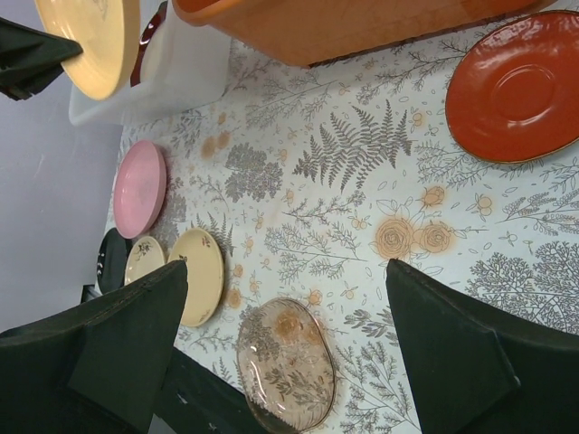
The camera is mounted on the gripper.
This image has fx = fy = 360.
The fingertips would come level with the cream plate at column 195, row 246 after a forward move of 10.0 inches.
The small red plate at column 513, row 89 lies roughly 10.4 inches from the fingertips.
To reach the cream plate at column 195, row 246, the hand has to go left.
